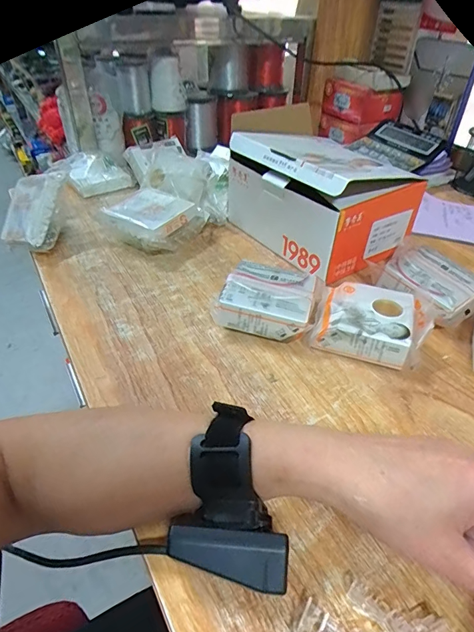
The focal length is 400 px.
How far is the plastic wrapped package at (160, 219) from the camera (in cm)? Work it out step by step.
Opposite edges: (103, 208), (189, 239)
Actual size ≈ 12.2 cm
Size in pixels = √((189 - 103)² + (239 - 208)²) = 91 px
Distance from the camera = focal length × actual size / size in pixels = 400 × 12.2 / 91 = 53.6 cm
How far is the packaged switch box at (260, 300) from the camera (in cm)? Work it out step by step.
Opposite edges: (219, 294), (313, 318)
Actual size ≈ 10.2 cm
Size in pixels = √((313 - 219)² + (318 - 294)²) = 97 px
Distance from the camera = focal length × actual size / size in pixels = 400 × 10.2 / 97 = 42.1 cm
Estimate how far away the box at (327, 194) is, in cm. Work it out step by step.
Opposite edges: (232, 118), (411, 232)
Actual size ≈ 28.0 cm
Size in pixels = √((411 - 232)² + (232 - 118)²) = 212 px
Distance from the camera = focal length × actual size / size in pixels = 400 × 28.0 / 212 = 52.8 cm
